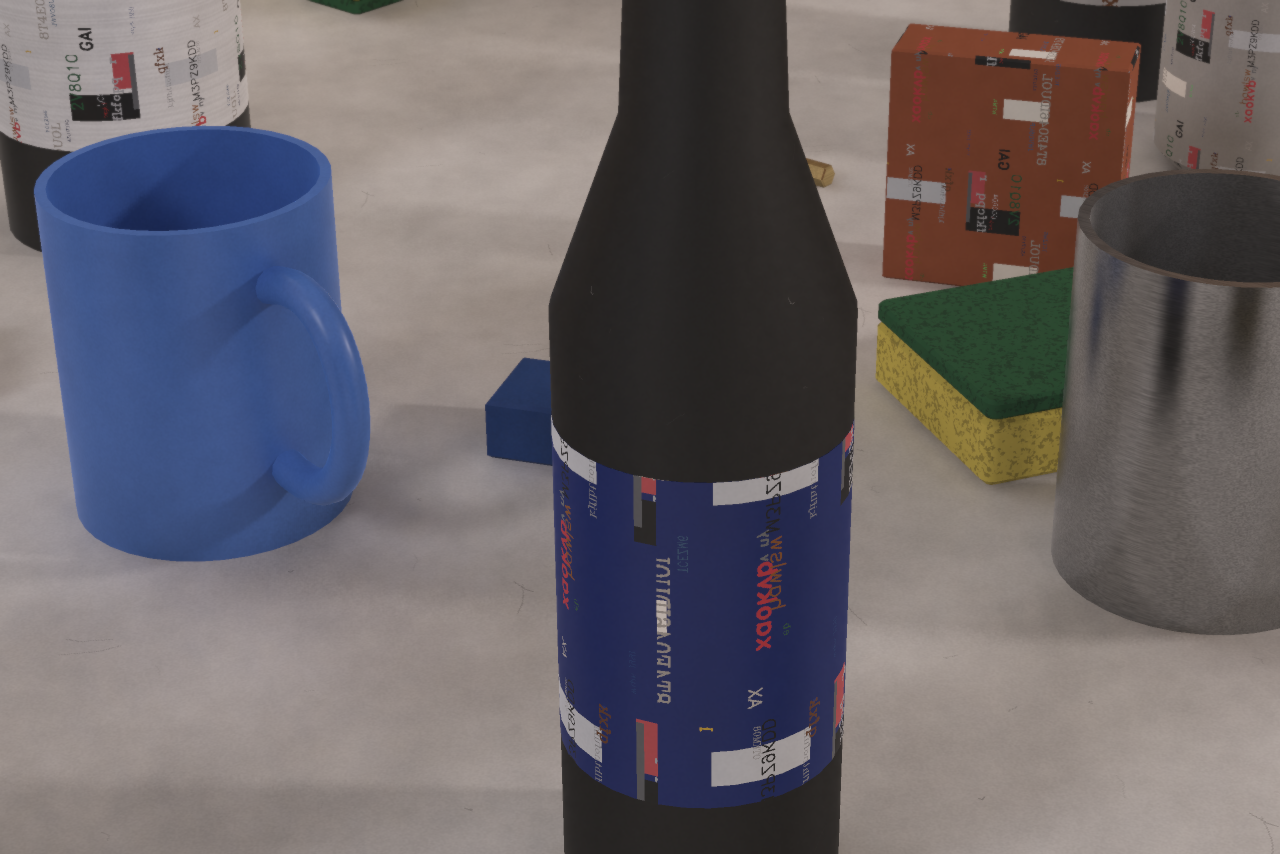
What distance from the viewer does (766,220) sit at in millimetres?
444

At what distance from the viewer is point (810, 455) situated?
0.461 metres

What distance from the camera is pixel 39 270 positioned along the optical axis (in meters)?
0.829

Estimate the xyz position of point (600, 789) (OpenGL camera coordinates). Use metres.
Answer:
(-0.008, -0.074, -0.499)

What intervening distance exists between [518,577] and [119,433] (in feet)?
0.368

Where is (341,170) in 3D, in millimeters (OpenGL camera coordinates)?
(-112, 96, -908)

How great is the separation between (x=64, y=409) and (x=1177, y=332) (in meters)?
0.297

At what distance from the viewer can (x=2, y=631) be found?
62.6cm

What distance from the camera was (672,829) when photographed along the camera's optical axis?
19.43 inches

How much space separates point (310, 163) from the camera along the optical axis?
2.175ft

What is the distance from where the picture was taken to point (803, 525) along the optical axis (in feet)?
1.533

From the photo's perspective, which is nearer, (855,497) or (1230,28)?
(855,497)

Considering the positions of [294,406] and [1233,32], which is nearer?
[294,406]

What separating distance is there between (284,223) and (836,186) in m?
0.313

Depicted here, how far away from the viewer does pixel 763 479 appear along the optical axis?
18.00 inches

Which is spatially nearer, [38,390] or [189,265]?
[189,265]

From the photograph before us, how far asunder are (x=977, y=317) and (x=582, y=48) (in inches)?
13.91
